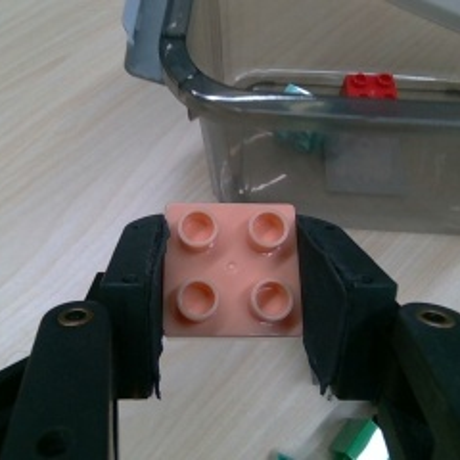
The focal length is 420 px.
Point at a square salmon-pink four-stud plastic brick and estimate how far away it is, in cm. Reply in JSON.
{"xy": [230, 282], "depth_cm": 10.5}
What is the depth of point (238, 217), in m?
0.113
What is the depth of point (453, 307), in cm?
23.9
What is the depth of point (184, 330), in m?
0.100
